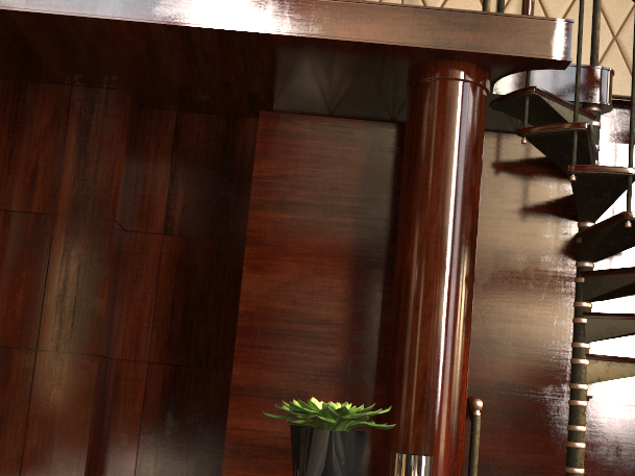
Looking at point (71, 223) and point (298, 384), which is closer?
point (298, 384)

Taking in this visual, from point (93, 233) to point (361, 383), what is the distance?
139 cm

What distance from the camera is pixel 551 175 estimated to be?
3.90 meters

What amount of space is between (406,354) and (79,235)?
1627 mm

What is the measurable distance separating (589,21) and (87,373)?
294 centimetres

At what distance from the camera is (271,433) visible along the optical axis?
3680mm

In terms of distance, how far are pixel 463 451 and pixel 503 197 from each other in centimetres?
106

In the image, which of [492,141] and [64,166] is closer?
[492,141]

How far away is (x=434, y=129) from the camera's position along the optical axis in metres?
3.53

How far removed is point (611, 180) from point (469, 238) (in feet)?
1.93

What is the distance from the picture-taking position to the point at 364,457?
367 centimetres

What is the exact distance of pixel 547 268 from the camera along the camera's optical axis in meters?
3.83

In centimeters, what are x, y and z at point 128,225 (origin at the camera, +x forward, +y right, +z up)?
(438, -90, 6)

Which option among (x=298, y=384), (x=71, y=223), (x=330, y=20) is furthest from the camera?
(x=71, y=223)

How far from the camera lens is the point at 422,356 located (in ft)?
11.1

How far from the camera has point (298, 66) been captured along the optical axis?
3.77 metres

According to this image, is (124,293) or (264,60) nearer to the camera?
(264,60)

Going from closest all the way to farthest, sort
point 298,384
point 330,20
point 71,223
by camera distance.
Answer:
point 330,20 → point 298,384 → point 71,223

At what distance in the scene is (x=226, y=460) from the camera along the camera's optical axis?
3657 mm

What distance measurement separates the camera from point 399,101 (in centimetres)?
408

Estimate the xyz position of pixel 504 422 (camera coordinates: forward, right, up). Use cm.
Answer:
(371, 75, -74)

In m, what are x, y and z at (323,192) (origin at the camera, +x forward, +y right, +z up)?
(3.87, 0.03, 0.19)

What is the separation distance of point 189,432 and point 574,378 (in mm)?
1728
